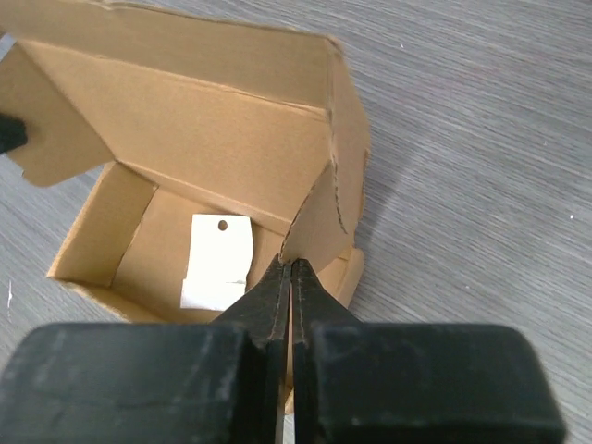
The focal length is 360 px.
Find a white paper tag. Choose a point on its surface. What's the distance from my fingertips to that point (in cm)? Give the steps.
Where the fingertips would meet: at (290, 265), depth ≈ 14.9 cm
White paper tag: at (220, 249), depth ≈ 25.5 cm
Forward = object depth - fingertip depth = 25.5 - 14.9 = 10.6 cm
Right of the fingertips ≈ -5.1 cm
Down from the fingertips ≈ 0.1 cm
Distance = sqrt(forward^2 + right^2 + down^2) = sqrt(10.6^2 + (-5.1)^2 + 0.1^2) = 11.8 cm
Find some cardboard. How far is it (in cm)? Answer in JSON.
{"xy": [208, 116], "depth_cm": 15.5}
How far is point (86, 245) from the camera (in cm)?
25.1
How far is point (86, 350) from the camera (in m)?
0.033
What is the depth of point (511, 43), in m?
0.228
